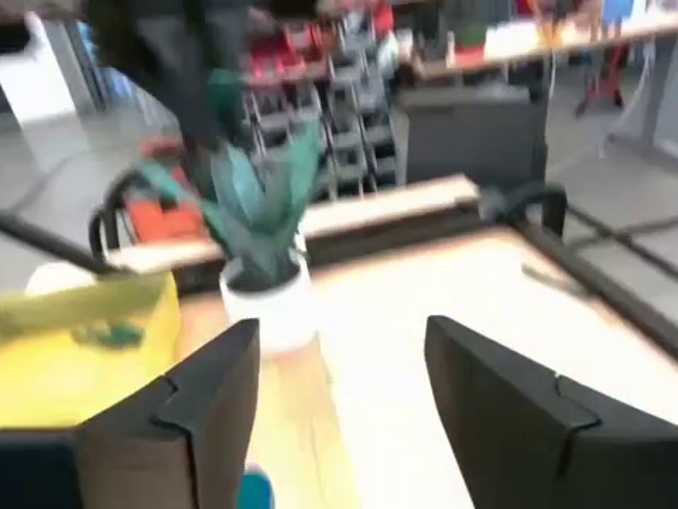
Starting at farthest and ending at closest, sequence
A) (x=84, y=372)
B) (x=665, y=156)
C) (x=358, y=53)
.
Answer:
(x=665, y=156) → (x=358, y=53) → (x=84, y=372)

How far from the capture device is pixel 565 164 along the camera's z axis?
9.206ft

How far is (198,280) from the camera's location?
1.985 ft

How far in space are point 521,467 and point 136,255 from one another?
731 millimetres

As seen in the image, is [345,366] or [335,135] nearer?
[345,366]

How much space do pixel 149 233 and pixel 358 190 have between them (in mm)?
1042

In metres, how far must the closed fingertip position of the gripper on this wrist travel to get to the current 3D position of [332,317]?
0.424

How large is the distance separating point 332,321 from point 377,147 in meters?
1.832

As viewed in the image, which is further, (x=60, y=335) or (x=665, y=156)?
(x=665, y=156)

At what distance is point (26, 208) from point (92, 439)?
3991mm

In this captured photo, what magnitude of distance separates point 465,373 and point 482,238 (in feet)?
1.884

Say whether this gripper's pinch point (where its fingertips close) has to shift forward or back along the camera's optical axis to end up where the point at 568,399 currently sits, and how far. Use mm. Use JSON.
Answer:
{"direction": "back", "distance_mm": 41}

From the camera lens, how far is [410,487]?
1.136ft

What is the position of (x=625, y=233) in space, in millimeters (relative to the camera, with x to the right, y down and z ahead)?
(1233, -89, 2092)

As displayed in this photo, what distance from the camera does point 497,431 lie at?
7.7 cm

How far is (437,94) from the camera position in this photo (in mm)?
2050

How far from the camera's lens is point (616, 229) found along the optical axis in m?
2.123

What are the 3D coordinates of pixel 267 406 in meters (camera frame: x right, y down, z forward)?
(-0.068, 0.143, 0.426)

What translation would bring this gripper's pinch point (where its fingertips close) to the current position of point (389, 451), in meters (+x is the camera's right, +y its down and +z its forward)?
(0.039, 0.141, 0.264)

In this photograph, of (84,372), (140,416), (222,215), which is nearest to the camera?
(140,416)

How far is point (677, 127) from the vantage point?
297.1 centimetres

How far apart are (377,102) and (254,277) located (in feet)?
6.034

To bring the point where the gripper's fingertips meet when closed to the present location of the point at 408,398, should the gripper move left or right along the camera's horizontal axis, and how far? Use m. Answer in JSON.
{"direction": "right", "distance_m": 0.062}

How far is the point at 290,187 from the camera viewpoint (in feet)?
1.480

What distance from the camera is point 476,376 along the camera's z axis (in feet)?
0.274

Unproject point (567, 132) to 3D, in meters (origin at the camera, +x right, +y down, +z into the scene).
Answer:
(1.544, -0.833, 3.256)

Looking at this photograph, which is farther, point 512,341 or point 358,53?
point 358,53
